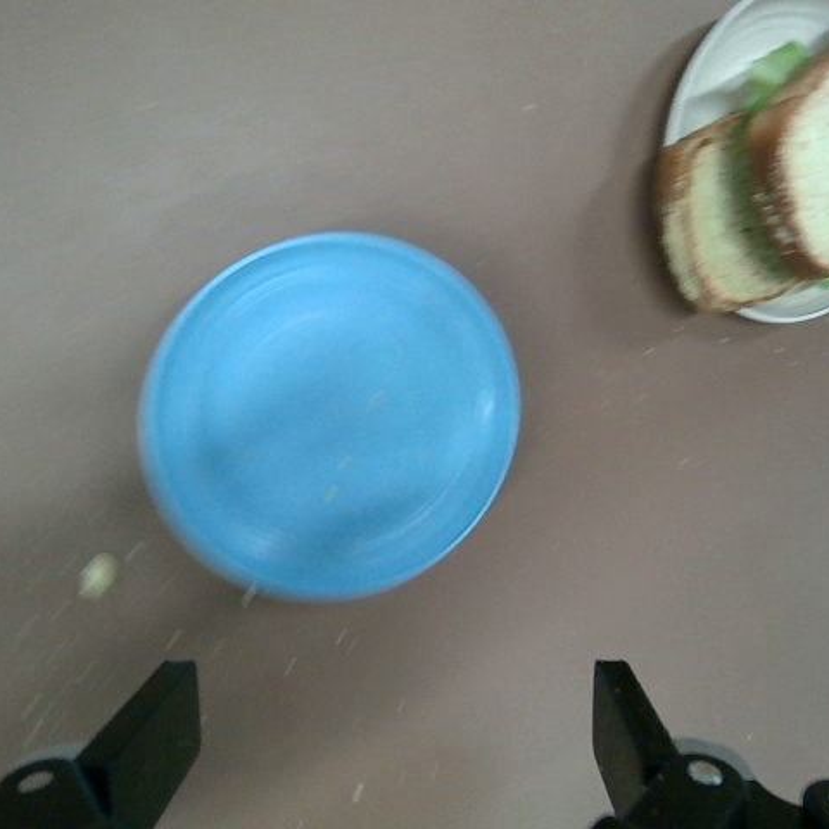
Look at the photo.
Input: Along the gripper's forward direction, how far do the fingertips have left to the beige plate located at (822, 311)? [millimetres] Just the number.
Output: 284
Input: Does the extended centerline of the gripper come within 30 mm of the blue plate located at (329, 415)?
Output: no
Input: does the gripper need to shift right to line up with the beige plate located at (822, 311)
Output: yes
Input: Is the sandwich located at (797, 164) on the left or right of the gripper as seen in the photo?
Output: right
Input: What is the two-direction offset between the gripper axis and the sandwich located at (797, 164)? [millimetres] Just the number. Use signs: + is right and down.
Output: (194, -178)
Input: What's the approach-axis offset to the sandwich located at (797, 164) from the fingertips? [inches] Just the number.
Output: 7.7
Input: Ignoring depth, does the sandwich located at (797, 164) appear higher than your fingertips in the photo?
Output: yes
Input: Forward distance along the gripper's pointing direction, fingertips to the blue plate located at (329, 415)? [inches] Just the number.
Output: 8.3
